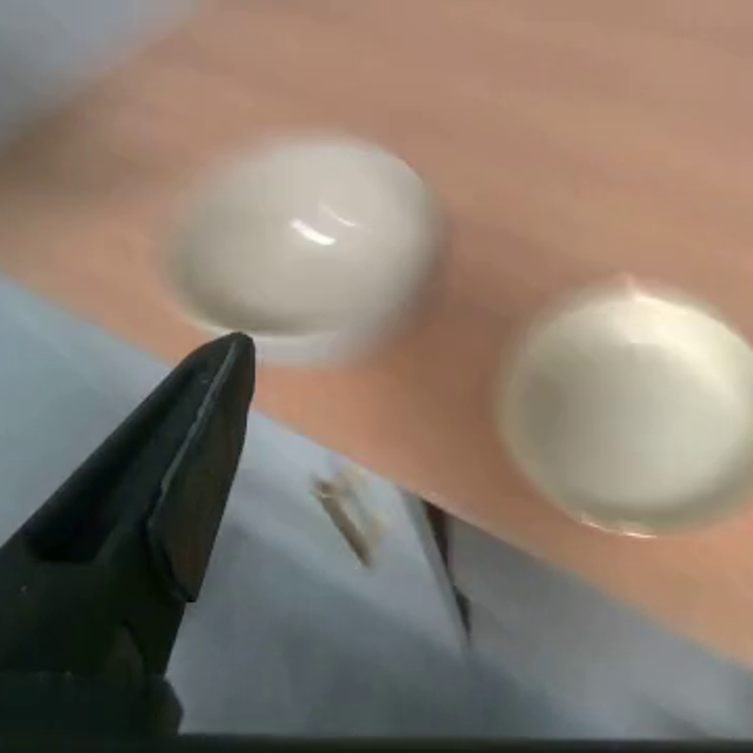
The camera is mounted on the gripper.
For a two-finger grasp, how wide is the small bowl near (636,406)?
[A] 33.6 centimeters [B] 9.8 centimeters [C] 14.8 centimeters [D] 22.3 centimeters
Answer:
C
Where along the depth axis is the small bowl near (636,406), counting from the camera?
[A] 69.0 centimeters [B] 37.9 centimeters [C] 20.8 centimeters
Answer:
B
